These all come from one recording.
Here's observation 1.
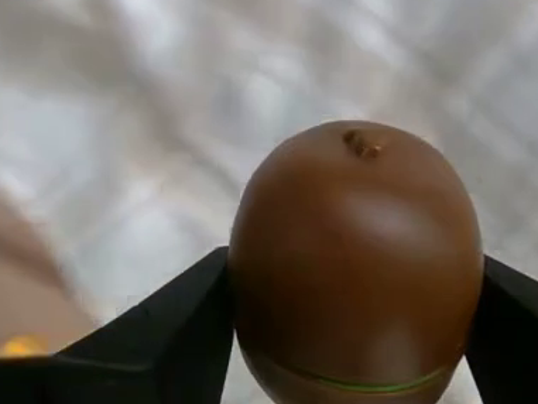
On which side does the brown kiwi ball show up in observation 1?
right

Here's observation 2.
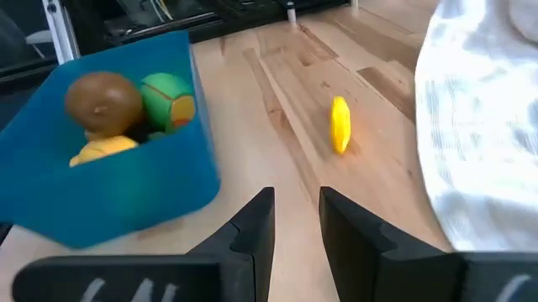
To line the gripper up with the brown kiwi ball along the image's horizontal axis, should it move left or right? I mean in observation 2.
left

